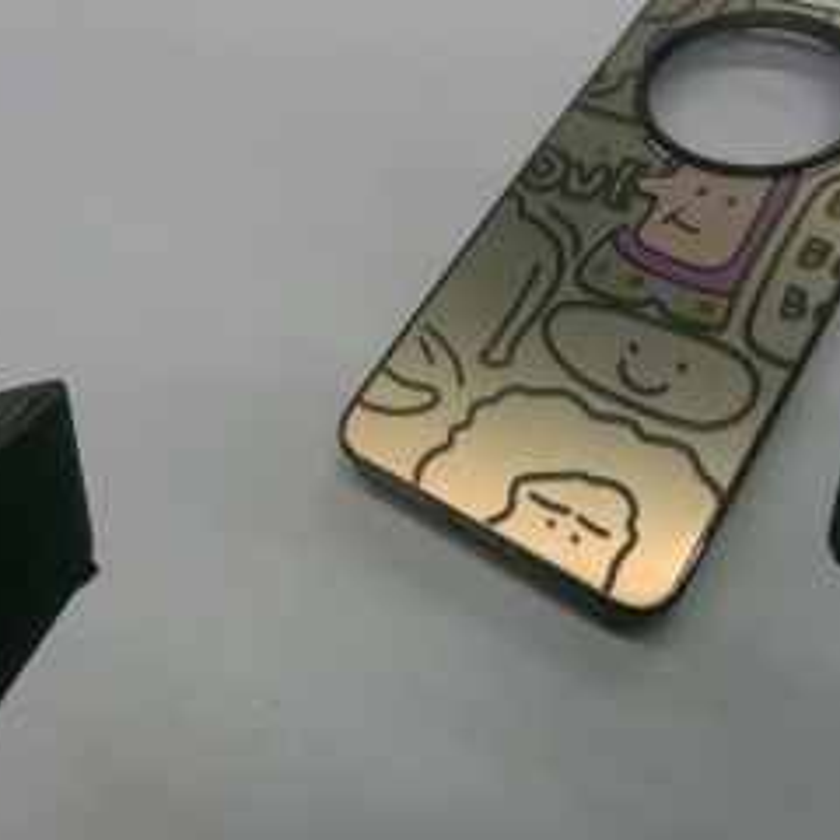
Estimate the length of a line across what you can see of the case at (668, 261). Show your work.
Physical size ≈ 7.9 cm
Edges: (520, 172), (811, 348)
Size in the image = sqrt((811 - 520)^2 + (348 - 172)^2) = 340 px
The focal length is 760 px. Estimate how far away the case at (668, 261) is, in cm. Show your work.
Depth = focal length * physical size / size in the image = 760 * 7.9 / 340 = 17.7 cm
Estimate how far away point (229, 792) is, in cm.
14.5
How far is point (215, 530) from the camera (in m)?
0.17
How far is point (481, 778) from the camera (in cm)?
13.6
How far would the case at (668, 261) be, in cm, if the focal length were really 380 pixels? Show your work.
Depth = focal length * physical size / size in the image = 380 * 7.9 / 340 = 8.8 cm
